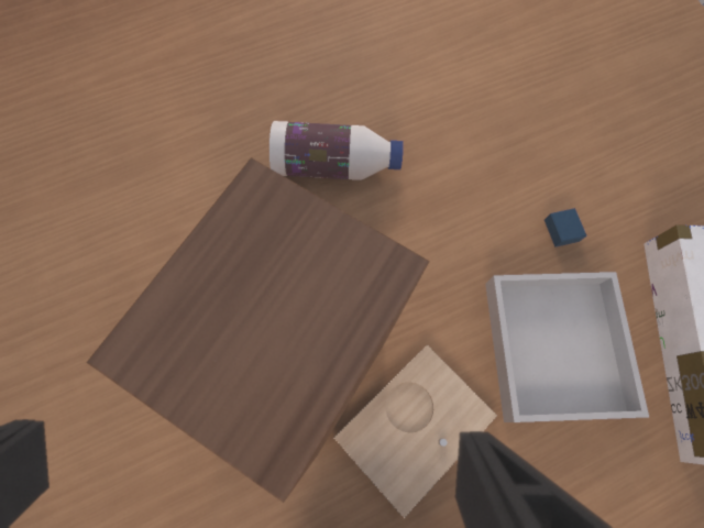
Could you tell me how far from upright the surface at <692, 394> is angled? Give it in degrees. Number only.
0
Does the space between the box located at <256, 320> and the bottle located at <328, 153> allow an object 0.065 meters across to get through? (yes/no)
Yes.
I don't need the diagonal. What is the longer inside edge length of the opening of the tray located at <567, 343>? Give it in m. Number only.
0.123
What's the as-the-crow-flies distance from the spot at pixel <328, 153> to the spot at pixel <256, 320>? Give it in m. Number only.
0.294
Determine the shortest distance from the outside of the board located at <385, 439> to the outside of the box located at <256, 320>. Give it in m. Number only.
0.004
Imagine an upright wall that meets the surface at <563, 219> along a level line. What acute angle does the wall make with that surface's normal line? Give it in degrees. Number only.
0
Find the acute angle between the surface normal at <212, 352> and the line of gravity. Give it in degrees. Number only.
0
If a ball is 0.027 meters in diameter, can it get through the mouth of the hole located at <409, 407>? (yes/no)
Yes.
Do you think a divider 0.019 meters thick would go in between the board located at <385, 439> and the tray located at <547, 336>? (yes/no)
No.
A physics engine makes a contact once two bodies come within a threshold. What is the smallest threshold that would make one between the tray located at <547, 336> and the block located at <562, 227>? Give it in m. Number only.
0.037
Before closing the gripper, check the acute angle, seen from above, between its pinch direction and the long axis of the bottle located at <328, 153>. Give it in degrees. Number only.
1
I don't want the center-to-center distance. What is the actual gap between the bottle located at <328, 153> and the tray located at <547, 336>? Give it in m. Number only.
0.145
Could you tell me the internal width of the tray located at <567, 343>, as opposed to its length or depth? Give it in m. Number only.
0.109
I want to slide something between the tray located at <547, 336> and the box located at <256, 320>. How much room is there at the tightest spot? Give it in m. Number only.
0.108
